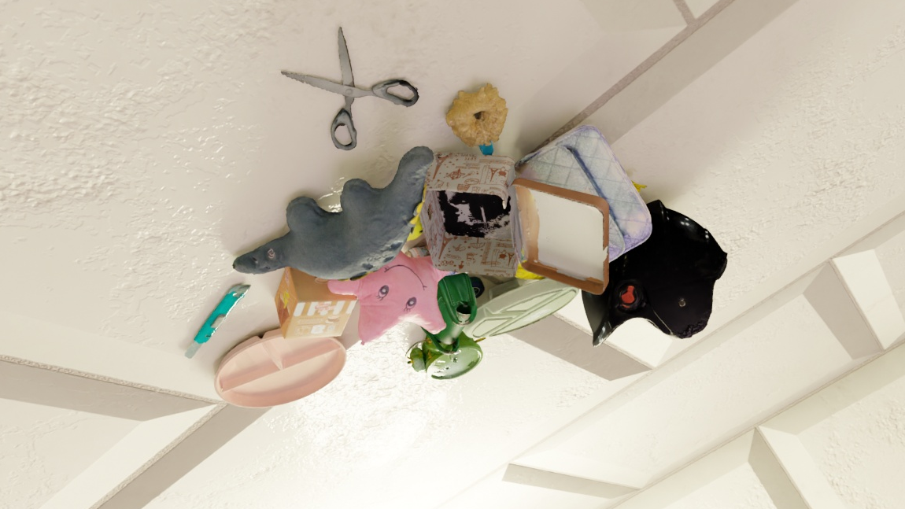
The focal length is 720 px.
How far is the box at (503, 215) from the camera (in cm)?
99.6
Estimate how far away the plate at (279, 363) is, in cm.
126.1
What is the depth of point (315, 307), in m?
1.07
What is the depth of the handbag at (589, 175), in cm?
104.2
